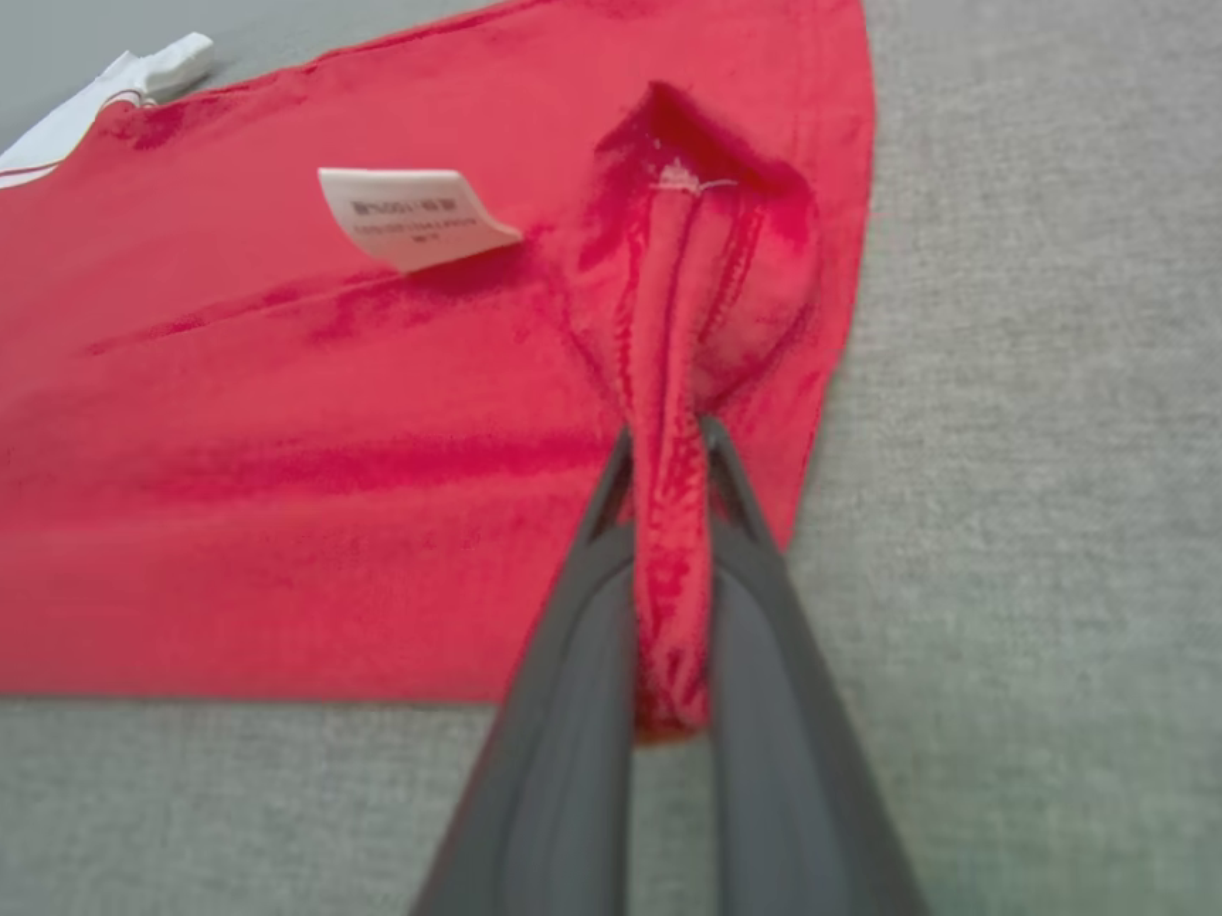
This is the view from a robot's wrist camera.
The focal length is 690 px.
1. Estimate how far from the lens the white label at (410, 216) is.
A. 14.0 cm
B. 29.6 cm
A
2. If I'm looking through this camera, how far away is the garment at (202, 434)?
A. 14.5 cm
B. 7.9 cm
A
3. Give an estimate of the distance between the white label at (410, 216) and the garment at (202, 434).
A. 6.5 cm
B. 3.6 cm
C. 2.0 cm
A
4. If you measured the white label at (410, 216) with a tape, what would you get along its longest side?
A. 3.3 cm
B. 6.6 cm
A
